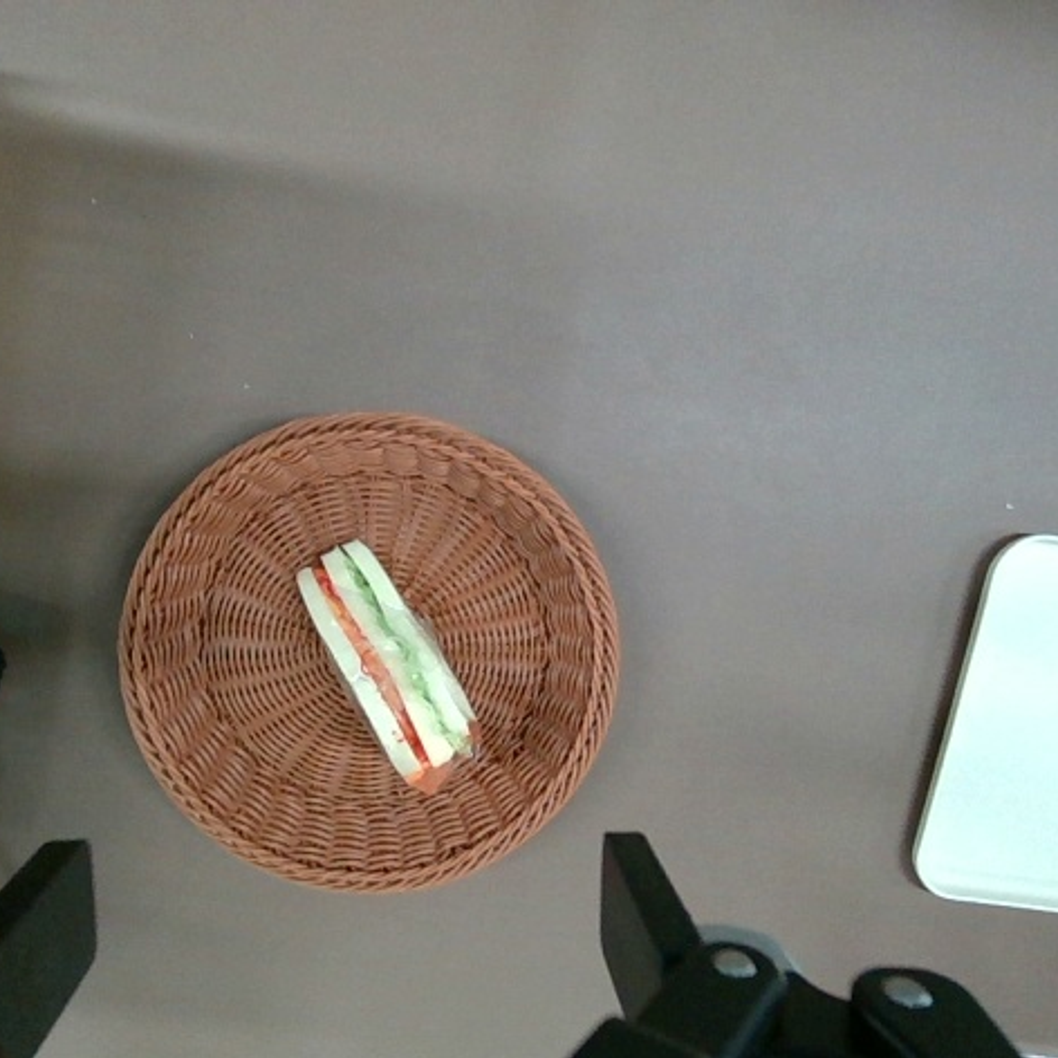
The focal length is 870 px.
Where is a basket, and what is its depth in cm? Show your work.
Location: (200, 673)
Edge pixels: (119, 653), (617, 653)
Size in pixels = 617 - 119 = 498 px
Physical size ≈ 29.0 cm
Distance from the camera = focal length × physical size / size in pixels = 870 × 29.0 / 498 = 50.7 cm
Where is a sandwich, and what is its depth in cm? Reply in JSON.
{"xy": [393, 669], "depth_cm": 47.7}
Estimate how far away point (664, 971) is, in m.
0.112
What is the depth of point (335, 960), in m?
0.602
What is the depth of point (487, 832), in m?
0.542
